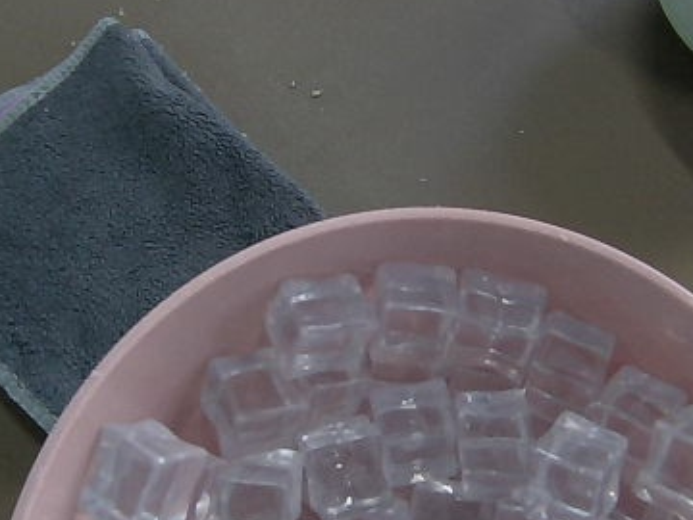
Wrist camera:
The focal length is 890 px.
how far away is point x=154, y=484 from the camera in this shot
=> 22.1 cm
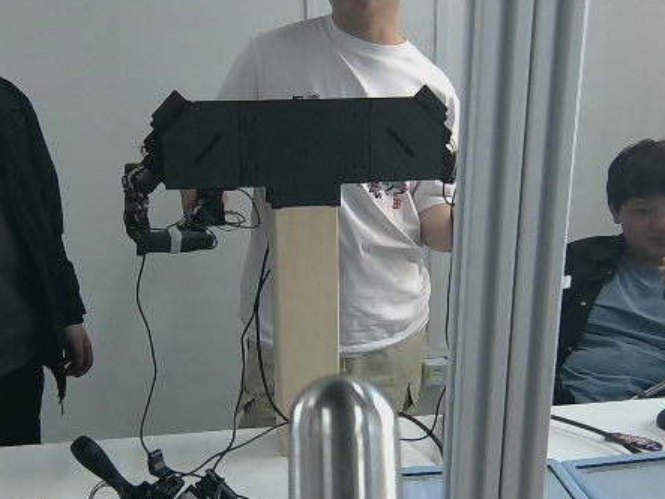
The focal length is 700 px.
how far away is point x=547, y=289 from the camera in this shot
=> 43.6 cm
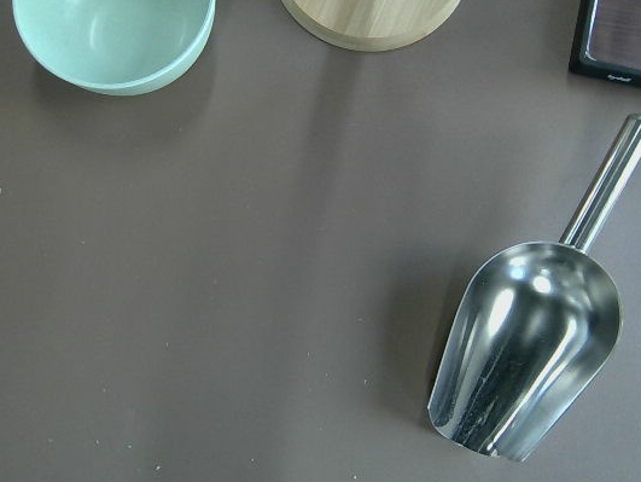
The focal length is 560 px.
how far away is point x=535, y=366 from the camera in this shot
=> 36.7 cm
